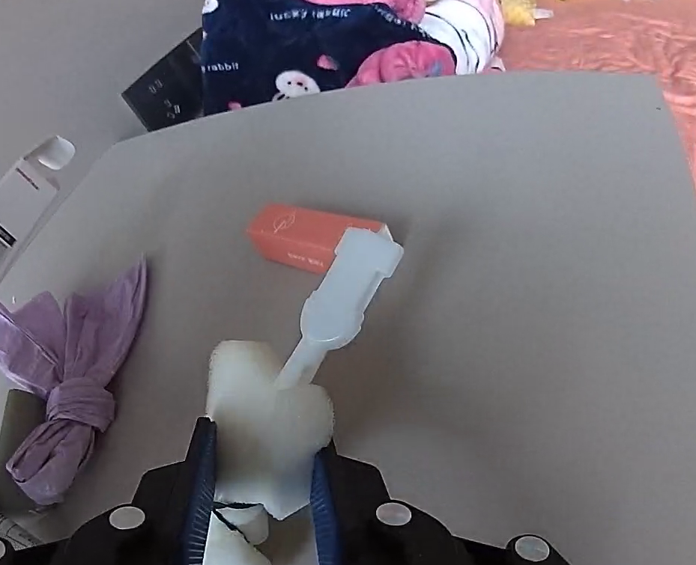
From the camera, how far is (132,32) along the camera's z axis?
43.4cm

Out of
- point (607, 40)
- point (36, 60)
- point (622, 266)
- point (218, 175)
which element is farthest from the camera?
point (607, 40)

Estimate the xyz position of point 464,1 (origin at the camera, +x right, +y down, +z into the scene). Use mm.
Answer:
(206, -447, 625)

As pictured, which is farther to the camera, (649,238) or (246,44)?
(246,44)

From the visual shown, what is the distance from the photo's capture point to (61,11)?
1.149ft

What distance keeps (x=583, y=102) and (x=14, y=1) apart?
0.485 meters

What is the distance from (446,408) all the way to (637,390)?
2.44 inches

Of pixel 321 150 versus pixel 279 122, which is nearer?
pixel 321 150

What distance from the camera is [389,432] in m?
0.137

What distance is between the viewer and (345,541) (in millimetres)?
72

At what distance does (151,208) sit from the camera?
0.963ft

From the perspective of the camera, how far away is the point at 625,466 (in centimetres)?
10.5

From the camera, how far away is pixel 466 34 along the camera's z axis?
1.909ft

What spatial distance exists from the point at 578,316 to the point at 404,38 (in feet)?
1.155

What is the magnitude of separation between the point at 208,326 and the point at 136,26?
0.440 meters

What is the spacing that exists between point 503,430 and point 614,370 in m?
0.041

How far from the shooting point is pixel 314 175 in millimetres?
243

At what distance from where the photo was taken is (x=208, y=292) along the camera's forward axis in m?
0.211

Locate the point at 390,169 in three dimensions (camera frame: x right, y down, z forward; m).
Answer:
(0.022, -0.056, 0.224)

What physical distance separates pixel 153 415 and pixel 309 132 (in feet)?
0.625

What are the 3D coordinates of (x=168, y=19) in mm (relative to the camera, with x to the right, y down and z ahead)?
(-207, -338, 478)

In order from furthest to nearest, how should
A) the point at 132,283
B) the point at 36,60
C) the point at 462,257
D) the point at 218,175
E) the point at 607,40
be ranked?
the point at 607,40 → the point at 36,60 → the point at 218,175 → the point at 132,283 → the point at 462,257

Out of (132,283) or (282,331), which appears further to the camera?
(132,283)
